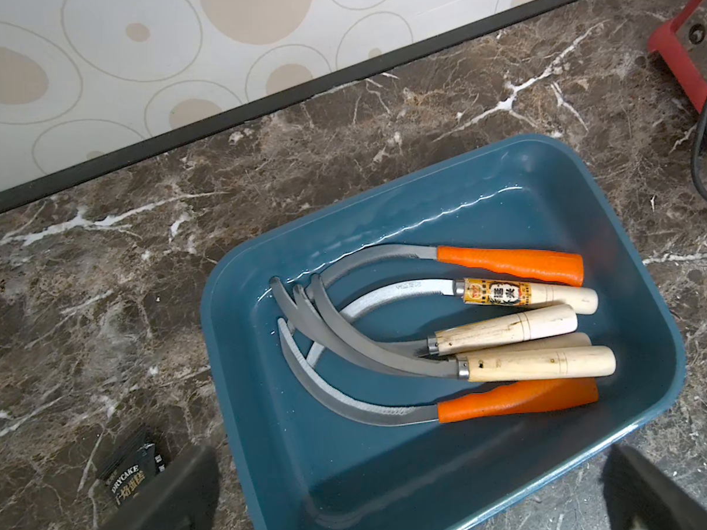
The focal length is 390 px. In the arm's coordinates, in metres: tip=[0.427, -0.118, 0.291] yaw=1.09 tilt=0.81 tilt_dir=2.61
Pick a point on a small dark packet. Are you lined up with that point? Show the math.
Small dark packet: pixel (134, 464)
Where the gripper would land, going straight down: (397, 411)
Offset right in the picture ≈ -0.212 m
Offset up in the picture ≈ -0.035 m
Picture right, in the arm's axes = (cos(yaw), sin(yaw)) = (cos(1.09), sin(1.09)) = (0.462, 0.887)
Picture up, in the arm's axes = (-sin(yaw), cos(yaw)) = (-0.887, 0.462)
Move = offset right × picture right + offset up × picture up = -0.212 × (0.462, 0.887) + (-0.035) × (-0.887, 0.462) = (-0.067, -0.204) m
Goal = tip + move = (0.427, -0.118) + (-0.067, -0.204) = (0.360, -0.322) m
Length of the move = √((-0.067)² + (-0.204)²) = 0.215 m
Lined up (within 0.02 m)? 0.215 ≥ 0.02, so no
